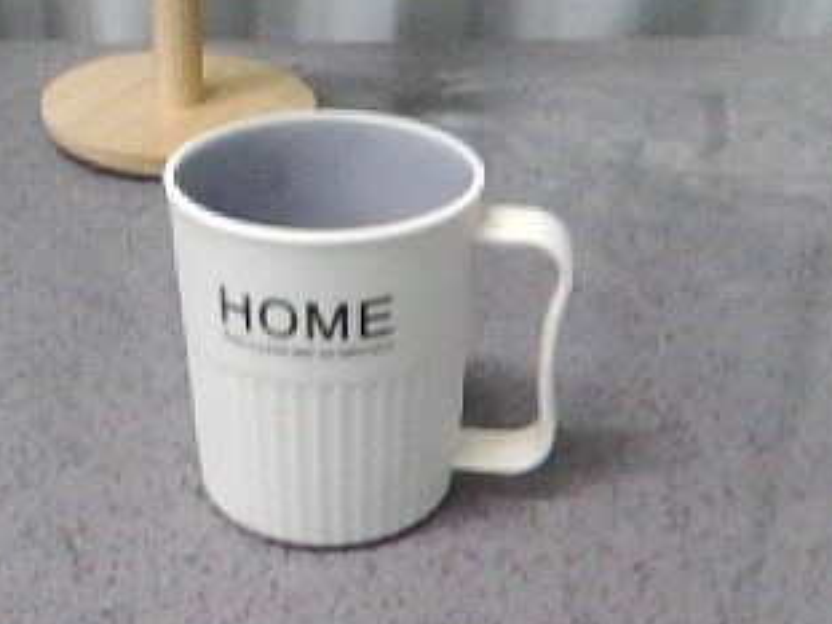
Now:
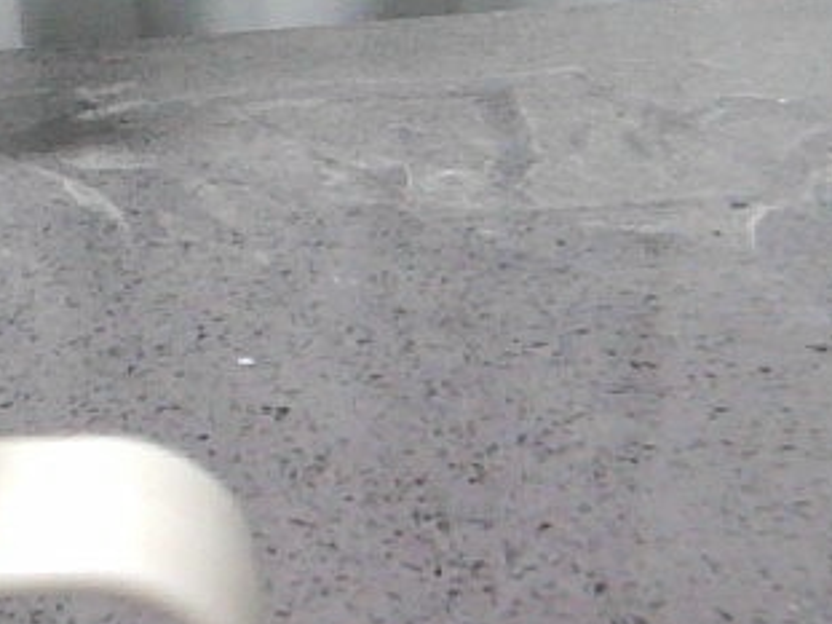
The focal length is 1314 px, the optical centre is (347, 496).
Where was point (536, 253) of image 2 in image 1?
[717, 197]
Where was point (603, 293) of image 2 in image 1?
[750, 223]
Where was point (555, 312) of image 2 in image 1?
[719, 230]
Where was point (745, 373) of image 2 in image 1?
[820, 271]
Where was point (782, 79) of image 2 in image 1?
out of view
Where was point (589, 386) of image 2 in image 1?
[730, 269]
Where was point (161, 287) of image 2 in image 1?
[494, 197]
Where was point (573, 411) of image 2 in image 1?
[717, 279]
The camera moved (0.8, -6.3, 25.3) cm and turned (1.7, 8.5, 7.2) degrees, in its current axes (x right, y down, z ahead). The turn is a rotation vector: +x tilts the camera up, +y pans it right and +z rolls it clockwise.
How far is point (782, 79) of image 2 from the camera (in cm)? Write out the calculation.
Same point in image 1: out of view, so can't triangulate
Depth ≈ 45.1 cm
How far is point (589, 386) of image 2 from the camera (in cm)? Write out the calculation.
Same point in image 1: (730, 269)
Lens distortion: small
Without the rotation = (730, 269) rotated by (-1.7, -8.5, -7.2) degrees = (497, 282)
Disparity in y = 282 - 386 = -104 px
Pixels from centre = 282 - 496 = -214 px
Depth = (focal length * move down - pixels from centre * move ahead) / disparity = (1314 * (-6.3) - (-214) * 25.3) / (-104) = (-8278.2 - (-5414.2)) / (-104) = -2864 / (-104) = 27.5 cm
